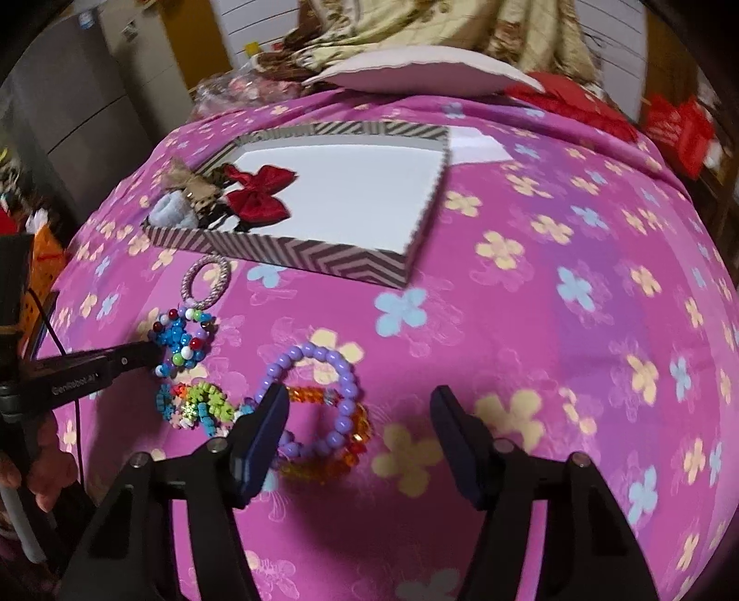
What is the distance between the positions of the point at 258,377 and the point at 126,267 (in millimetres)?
294

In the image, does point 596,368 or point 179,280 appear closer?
point 596,368

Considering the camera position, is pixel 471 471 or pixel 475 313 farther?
pixel 475 313

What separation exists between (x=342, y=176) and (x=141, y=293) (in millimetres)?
264

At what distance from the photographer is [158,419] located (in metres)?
0.17

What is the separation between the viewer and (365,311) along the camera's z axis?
0.630 feet

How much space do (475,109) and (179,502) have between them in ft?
2.02

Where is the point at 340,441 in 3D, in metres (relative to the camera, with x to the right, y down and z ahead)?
(-0.009, 0.065, 0.137)

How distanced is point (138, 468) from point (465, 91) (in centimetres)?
63.7

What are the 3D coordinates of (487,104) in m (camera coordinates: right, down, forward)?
(0.227, -0.368, 0.349)

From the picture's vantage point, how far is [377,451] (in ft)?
0.47

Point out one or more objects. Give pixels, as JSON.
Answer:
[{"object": "purple bead bracelet", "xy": [323, 397]}, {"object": "rainbow knotted bracelet", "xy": [199, 407]}, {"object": "white pillow", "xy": [415, 74]}]

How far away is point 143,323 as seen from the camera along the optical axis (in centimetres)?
22.4

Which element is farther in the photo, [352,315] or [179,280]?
[179,280]

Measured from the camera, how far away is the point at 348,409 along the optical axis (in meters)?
0.14

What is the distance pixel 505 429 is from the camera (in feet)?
0.44

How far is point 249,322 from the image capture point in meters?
0.20

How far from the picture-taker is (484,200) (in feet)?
0.79
